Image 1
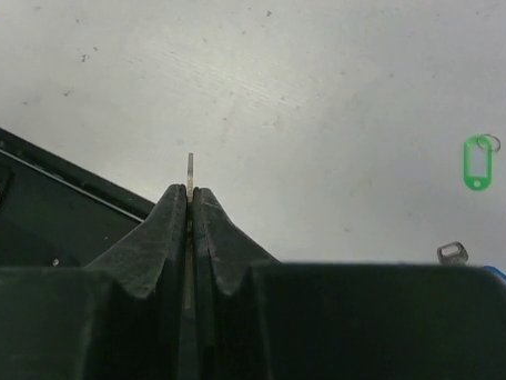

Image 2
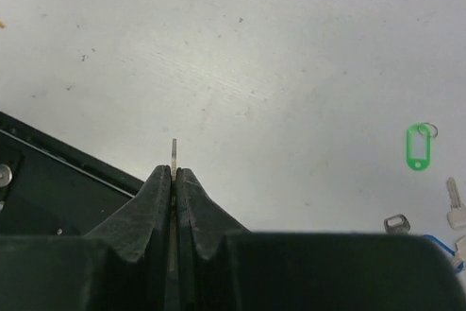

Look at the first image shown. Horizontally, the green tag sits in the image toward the right.
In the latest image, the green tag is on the right.
